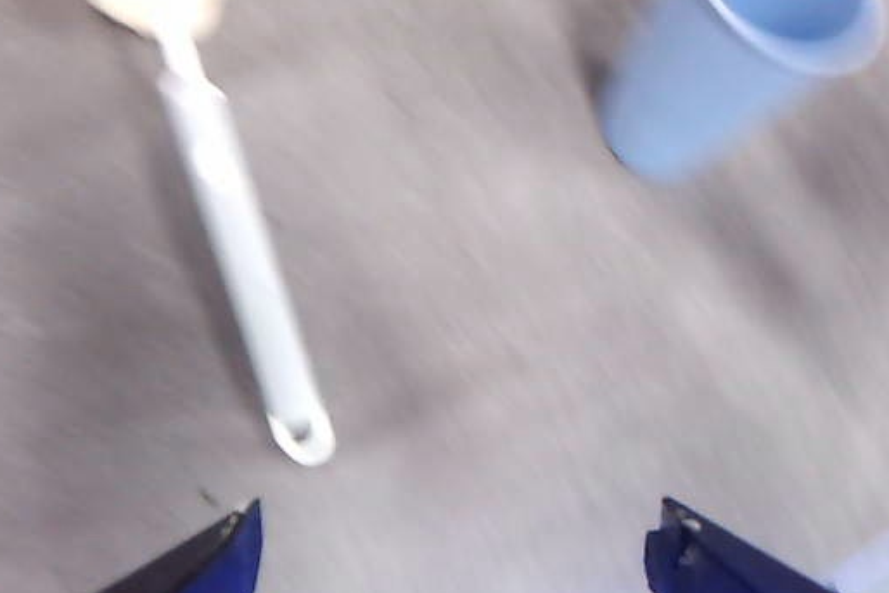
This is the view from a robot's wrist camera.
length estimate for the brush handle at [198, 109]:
7 inches.
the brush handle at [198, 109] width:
1 inch.
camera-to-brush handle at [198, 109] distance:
13 inches.
